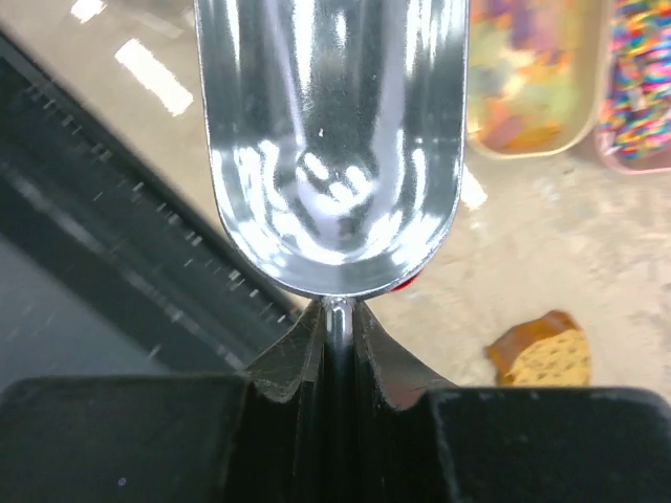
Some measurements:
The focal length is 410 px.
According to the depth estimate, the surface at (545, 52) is 12.0 in from the camera.
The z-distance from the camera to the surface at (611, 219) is 14.3 in.
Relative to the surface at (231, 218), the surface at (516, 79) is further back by 7.6 in.
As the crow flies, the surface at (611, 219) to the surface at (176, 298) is 15.3 in.
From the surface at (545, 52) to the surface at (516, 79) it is 1.1 in.
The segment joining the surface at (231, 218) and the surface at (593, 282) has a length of 14.9 in.
